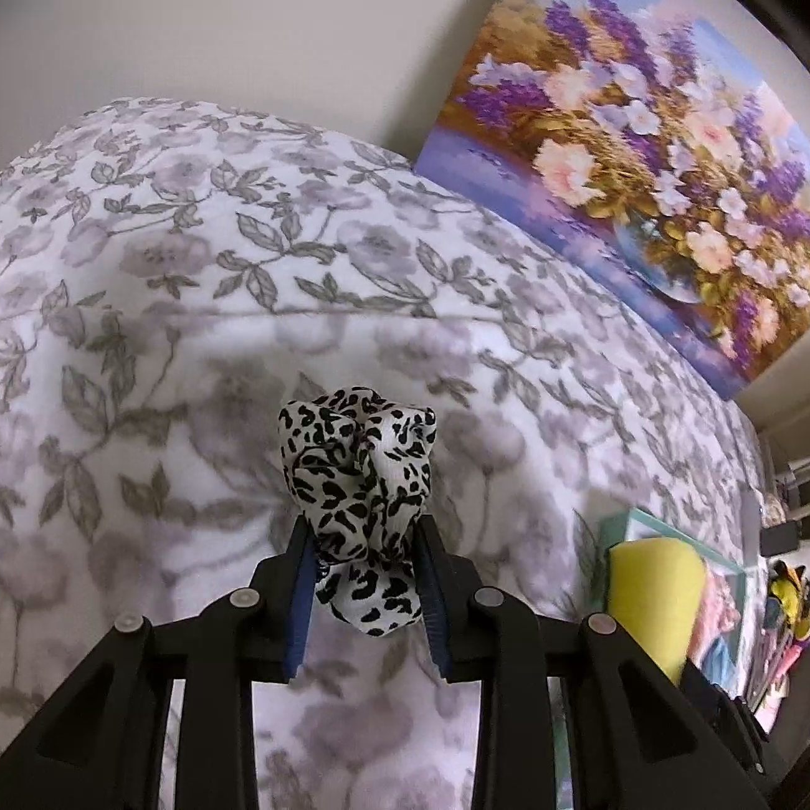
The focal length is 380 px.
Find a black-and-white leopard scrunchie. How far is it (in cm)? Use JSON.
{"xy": [354, 451], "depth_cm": 12.5}
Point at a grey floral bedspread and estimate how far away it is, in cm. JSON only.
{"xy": [87, 358], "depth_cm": 19.2}
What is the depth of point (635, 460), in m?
0.280
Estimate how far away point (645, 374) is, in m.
0.333
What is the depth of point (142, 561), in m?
0.163
